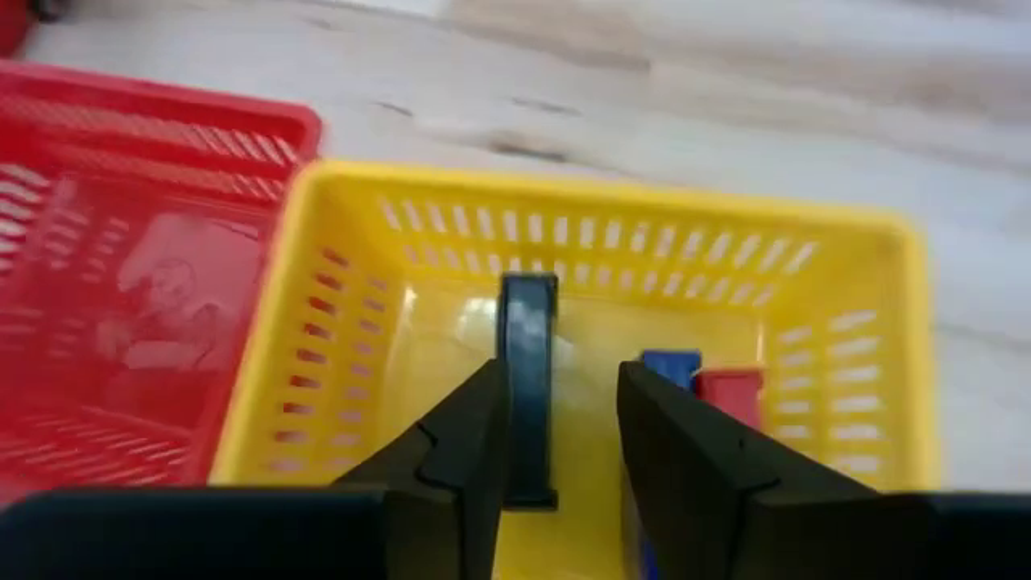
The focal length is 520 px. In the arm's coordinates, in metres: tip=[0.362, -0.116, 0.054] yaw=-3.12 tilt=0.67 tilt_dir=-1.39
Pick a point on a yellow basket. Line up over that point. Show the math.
Yellow basket: pixel (403, 242)
Going straight down, the gripper lands at: (573, 407)
Offset right in the image: about -0.051 m
Offset up in the image: about 0.048 m
Image right, in the arm's axes = (cos(yaw), sin(yaw)) = (cos(-3.12), sin(-3.12)) = (-1.000, -0.022)
Image up, in the arm's axes = (-sin(yaw), cos(yaw)) = (0.022, -1.000)
Move = offset right * image right + offset up * image up = -0.051 * (-1.000, -0.022) + 0.048 * (0.022, -1.000) = (0.052, -0.047) m
New position = tip + move = (0.362, -0.116) + (0.052, -0.047) = (0.414, -0.163) m
Length of the move = sqrt(0.052^2 + (-0.047)^2) = 0.070 m
Lined up already (within 0.02 m)? 0.070 >= 0.02, so no
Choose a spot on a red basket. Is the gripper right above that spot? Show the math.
Red basket: pixel (131, 276)
Going straight down, the gripper lands at: (573, 407)
Offset right in the image: about -0.168 m
Offset up in the image: about 0.051 m
Image right, in the arm's axes = (cos(yaw), sin(yaw)) = (cos(-3.12), sin(-3.12)) = (-1.000, -0.022)
Image up, in the arm's axes = (-sin(yaw), cos(yaw)) = (0.022, -1.000)
Move = offset right * image right + offset up * image up = -0.168 * (-1.000, -0.022) + 0.051 * (0.022, -1.000) = (0.169, -0.047) m
New position = tip + move = (0.362, -0.116) + (0.169, -0.047) = (0.531, -0.163) m
Length of the move = sqrt(0.169^2 + (-0.047)^2) = 0.175 m
Lined up (within 0.02 m)? 0.175 >= 0.02, so no
